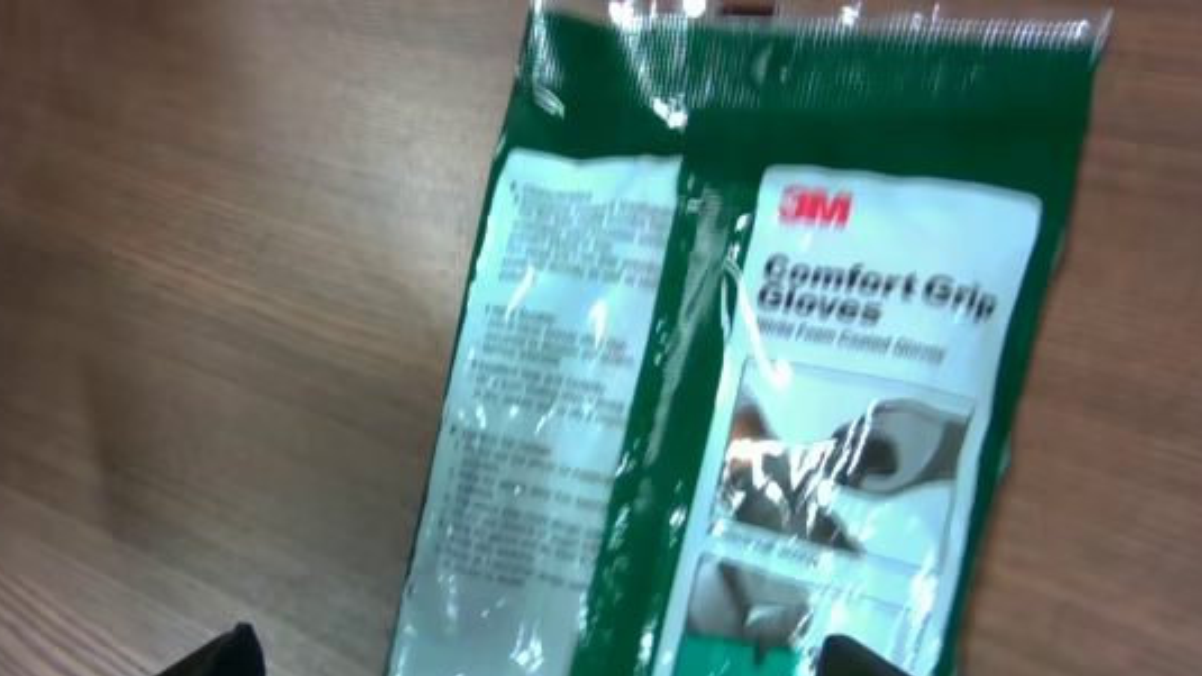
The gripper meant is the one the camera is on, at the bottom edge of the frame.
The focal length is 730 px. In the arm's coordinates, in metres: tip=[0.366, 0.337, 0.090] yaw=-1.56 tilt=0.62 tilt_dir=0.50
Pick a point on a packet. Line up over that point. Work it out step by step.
Packet: at (780, 180)
Going straight down, the gripper lands at: (651, 583)
Offset right in the picture ≈ 0.033 m
Offset up in the picture ≈ 0.098 m
Picture right, in the arm's axes = (cos(yaw), sin(yaw)) = (cos(-1.56), sin(-1.56)) = (0.011, -1.000)
Picture up, in the arm's axes = (-sin(yaw), cos(yaw)) = (1.000, 0.011)
Move = offset right * picture right + offset up * picture up = 0.033 * (0.011, -1.000) + 0.098 * (1.000, 0.011) = (0.098, -0.032) m
Target = tip + move = (0.366, 0.337) + (0.098, -0.032) = (0.464, 0.305) m
Distance to move = sqrt(0.098^2 + (-0.032)^2) = 0.103 m
Lined up already (within 0.02 m)? 0.103 >= 0.02, so no
